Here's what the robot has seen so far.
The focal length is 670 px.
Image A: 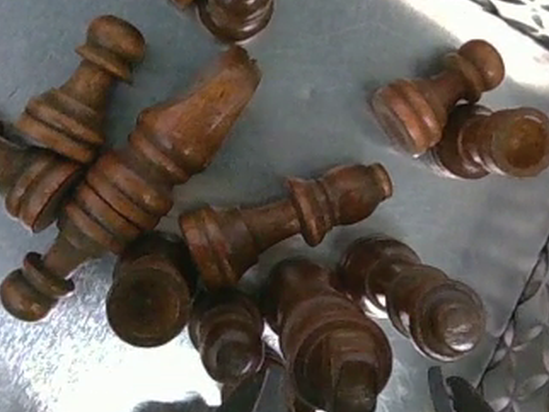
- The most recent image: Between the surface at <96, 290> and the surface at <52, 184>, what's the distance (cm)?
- 2.7 centimeters
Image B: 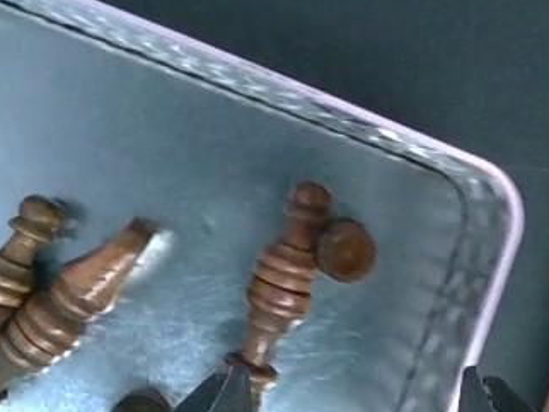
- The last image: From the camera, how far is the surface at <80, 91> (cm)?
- 18.9 centimeters
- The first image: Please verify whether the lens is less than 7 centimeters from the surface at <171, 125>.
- no
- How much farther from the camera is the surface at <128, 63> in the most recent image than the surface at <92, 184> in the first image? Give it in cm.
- 6.4 centimeters
